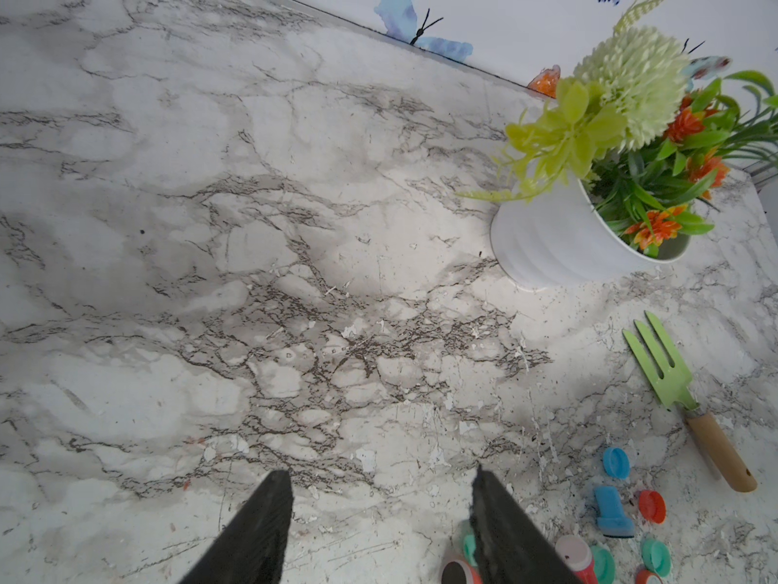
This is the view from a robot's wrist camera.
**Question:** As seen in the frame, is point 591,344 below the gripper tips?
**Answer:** no

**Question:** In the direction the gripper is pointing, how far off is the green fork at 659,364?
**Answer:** 23.7 cm

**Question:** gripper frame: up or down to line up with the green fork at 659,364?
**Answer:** down

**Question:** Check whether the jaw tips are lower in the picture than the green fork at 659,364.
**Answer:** yes

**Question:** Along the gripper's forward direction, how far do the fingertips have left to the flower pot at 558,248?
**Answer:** 18.5 cm

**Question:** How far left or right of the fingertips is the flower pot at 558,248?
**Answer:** 14.3 cm to the right

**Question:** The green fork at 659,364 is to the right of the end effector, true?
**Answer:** yes

